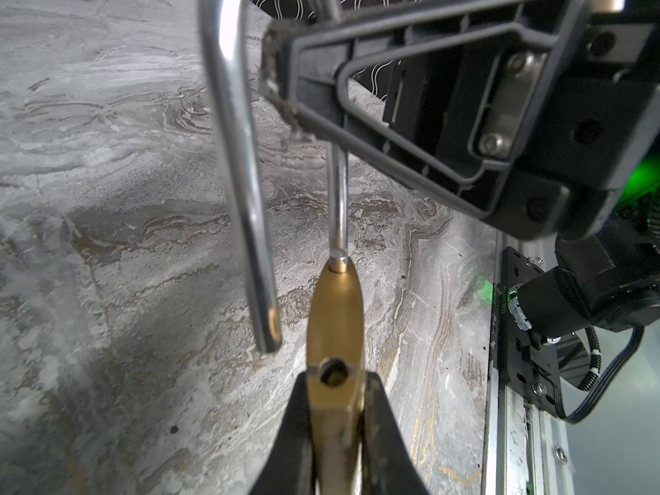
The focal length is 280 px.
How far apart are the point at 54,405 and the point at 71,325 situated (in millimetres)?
41

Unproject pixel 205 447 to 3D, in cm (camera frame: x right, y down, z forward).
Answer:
(-7.3, 11.0, 17.3)

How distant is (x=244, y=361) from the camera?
8.01 inches

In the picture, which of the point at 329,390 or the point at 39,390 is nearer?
the point at 329,390

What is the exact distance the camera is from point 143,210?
231 millimetres

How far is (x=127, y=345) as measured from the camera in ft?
0.60

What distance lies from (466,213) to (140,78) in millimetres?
369

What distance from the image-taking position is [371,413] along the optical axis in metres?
0.07

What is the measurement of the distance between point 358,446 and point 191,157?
28.5 cm

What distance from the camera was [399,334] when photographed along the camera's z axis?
26.2 cm

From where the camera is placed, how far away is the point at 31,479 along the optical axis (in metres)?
0.14

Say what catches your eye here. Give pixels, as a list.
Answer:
- brass padlock [335, 317]

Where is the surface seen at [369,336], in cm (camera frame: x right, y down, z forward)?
(3.6, 7.3, 24.9)

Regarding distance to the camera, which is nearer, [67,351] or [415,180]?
[415,180]

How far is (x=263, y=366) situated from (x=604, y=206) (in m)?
0.20

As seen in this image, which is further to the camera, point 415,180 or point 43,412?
point 43,412

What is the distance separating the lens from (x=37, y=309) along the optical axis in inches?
6.96

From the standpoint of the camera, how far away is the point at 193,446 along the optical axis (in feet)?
0.56
